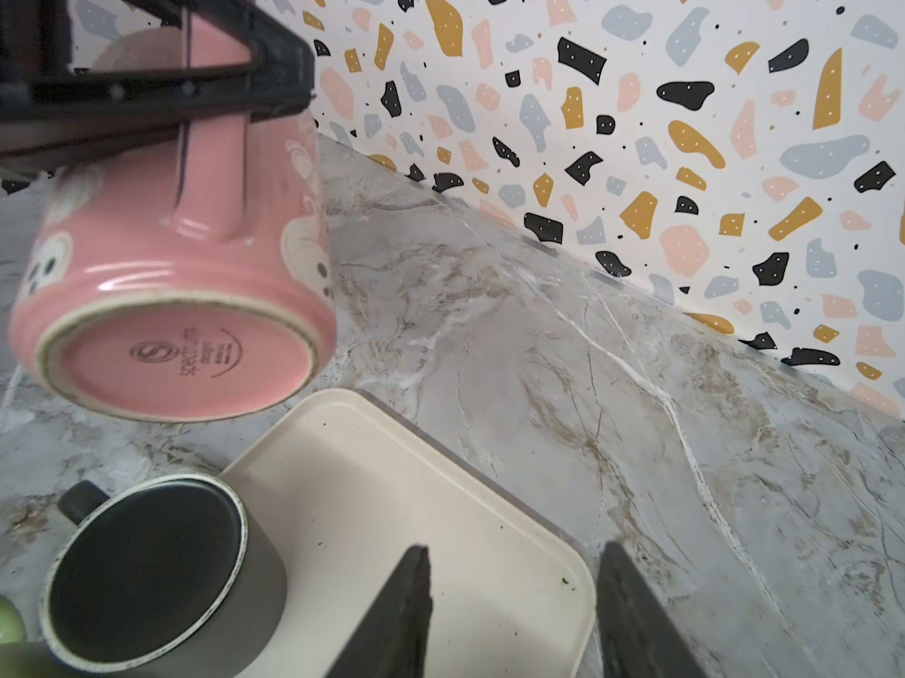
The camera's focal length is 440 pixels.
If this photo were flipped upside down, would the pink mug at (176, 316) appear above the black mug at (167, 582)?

no

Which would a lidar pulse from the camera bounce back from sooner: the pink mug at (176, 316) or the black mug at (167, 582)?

the pink mug

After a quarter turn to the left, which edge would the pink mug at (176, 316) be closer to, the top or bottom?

bottom

